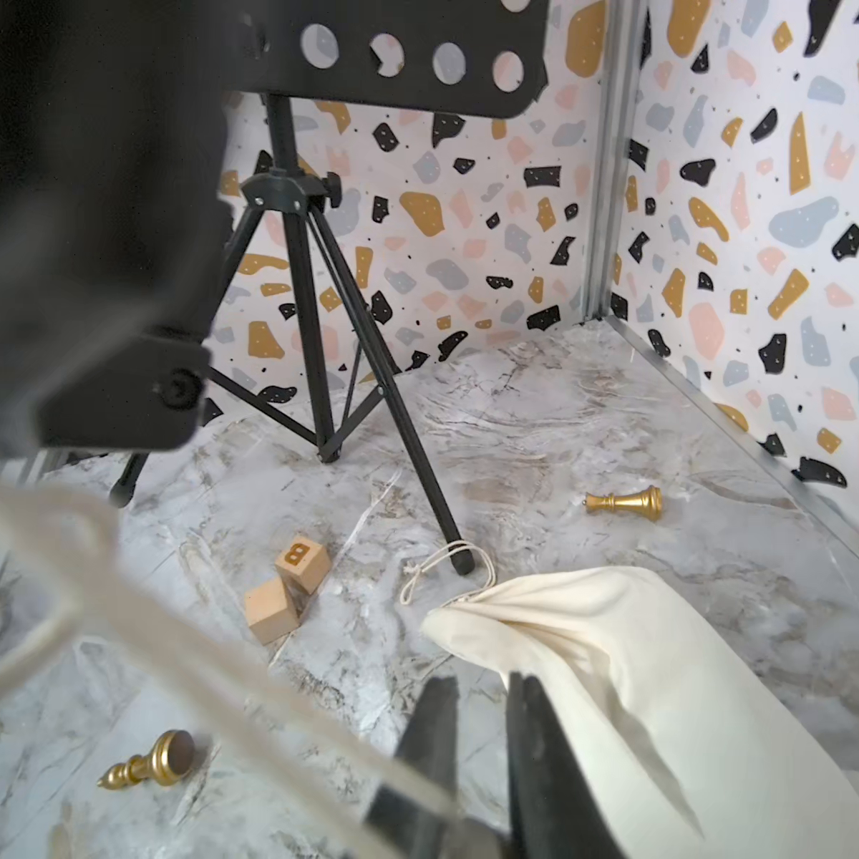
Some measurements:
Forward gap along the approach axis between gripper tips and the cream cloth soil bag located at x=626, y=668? 12.1 centimetres
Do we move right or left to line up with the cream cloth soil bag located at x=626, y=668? Right
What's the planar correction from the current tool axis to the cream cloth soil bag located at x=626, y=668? 7.7 centimetres right, then 14.3 centimetres down
